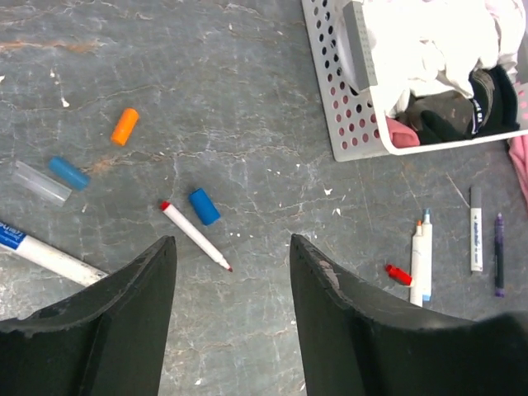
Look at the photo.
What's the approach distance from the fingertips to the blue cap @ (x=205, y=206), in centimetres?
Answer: 11.2 centimetres
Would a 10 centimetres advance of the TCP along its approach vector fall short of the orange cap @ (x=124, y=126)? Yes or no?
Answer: Yes
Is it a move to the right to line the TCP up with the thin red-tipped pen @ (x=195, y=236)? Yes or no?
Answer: No
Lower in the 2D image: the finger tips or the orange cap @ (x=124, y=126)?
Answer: The finger tips
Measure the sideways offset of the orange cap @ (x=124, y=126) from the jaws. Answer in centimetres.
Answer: Left by 8.8 centimetres
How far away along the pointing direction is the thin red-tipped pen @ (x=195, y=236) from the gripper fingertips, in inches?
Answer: 3.6 inches
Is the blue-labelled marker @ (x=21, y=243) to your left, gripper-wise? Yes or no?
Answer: Yes
